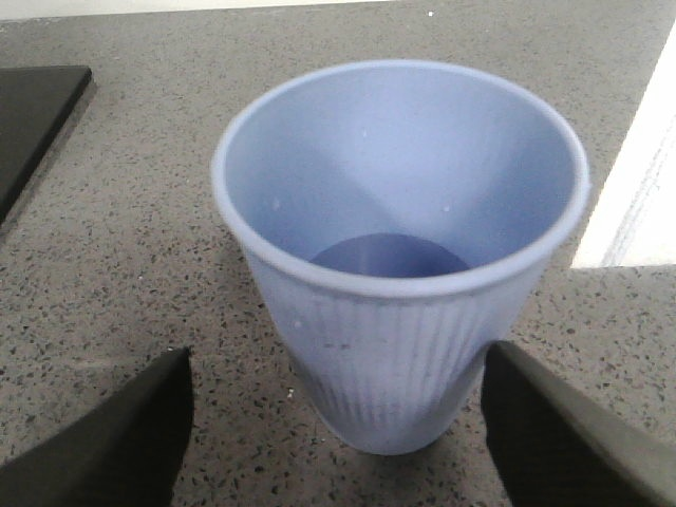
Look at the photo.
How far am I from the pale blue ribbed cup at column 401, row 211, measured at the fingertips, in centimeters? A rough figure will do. Roughly 7 centimeters.
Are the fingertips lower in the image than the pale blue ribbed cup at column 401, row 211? Yes.
